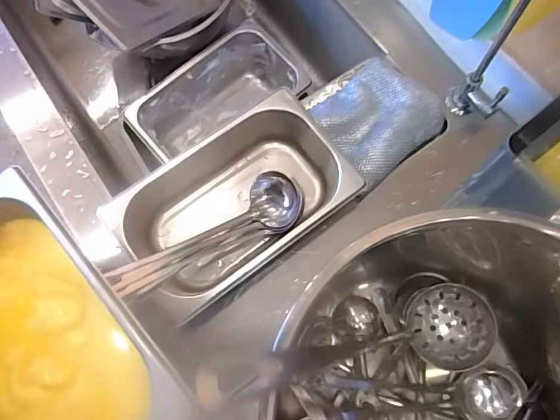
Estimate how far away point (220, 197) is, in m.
0.490
